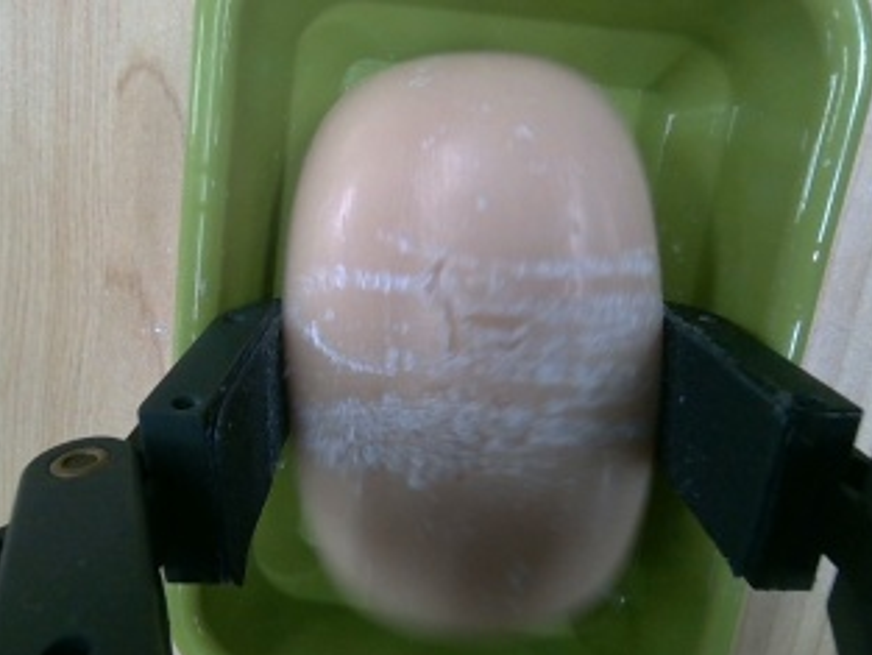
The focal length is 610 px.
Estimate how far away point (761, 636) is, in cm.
13.1
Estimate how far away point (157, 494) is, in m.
0.066
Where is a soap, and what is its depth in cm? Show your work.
Pixel: (475, 335)
Edges: (473, 54), (473, 634)
Apparent span = 634 - 54 = 580 px
Physical span ~ 7.0 cm
Distance = focal length * physical span / apparent span = 610 * 7.0 / 580 = 7.4 cm
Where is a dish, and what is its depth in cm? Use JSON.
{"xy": [229, 168], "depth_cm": 8.5}
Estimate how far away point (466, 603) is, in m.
0.072
